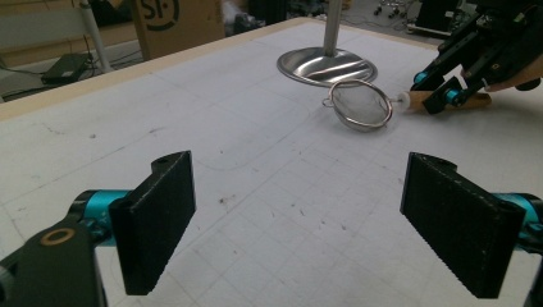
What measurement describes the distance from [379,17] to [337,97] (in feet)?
11.139

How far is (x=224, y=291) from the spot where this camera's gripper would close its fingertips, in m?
0.090

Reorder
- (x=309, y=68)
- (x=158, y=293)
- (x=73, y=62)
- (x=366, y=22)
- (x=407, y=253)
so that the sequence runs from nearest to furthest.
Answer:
(x=158, y=293)
(x=407, y=253)
(x=309, y=68)
(x=73, y=62)
(x=366, y=22)

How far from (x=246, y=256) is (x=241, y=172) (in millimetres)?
78

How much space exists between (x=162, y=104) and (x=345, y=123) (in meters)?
0.205

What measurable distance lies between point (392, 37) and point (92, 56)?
210.5cm

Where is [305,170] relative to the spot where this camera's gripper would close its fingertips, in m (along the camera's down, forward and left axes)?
(0.007, 0.124, -0.019)

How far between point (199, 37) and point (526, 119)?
1.794 m

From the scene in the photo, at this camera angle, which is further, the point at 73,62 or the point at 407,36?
the point at 407,36

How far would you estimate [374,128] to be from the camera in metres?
0.286

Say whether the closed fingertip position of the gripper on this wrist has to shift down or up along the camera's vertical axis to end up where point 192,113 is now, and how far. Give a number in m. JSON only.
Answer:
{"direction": "up", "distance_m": 0.052}

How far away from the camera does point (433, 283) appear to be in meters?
0.164

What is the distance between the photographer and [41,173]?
0.735 ft

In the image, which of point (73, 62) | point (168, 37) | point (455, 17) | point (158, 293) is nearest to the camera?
point (158, 293)

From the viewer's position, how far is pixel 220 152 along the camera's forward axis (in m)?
0.252

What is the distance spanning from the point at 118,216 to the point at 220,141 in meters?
0.202

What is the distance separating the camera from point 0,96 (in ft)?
5.082

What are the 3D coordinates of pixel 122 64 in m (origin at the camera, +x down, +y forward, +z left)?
(-0.637, 1.975, 1.068)

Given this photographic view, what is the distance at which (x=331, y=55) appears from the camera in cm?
40.3

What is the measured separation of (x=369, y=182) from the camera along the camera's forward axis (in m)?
0.229

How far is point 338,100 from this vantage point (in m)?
0.318

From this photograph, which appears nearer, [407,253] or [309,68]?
[407,253]

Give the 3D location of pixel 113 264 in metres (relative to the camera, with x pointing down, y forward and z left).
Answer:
(0.067, 0.167, 0.096)

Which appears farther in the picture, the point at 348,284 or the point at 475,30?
the point at 475,30

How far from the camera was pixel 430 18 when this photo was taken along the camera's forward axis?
2625 millimetres

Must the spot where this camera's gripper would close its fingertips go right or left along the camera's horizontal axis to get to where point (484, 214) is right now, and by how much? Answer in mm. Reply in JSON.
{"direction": "right", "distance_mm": 41}

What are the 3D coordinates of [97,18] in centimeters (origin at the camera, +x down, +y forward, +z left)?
(-104.0, 211.9, 133.6)
